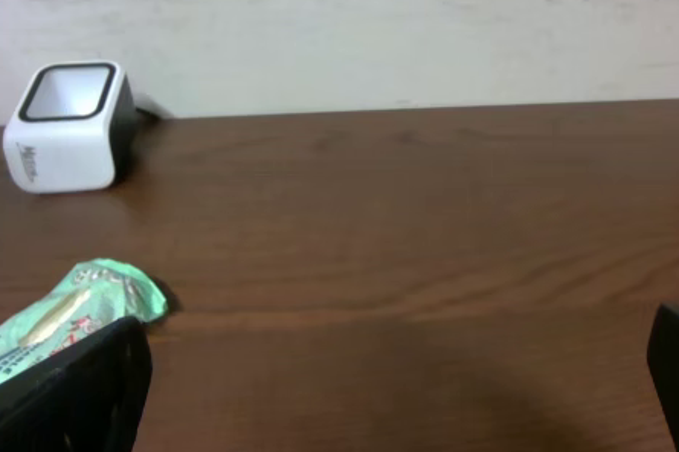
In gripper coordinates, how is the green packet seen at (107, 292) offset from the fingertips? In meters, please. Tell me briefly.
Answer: You'd move 0.171 m left, 0.116 m down and 0.168 m forward.
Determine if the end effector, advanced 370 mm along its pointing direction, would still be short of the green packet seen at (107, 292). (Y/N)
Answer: N
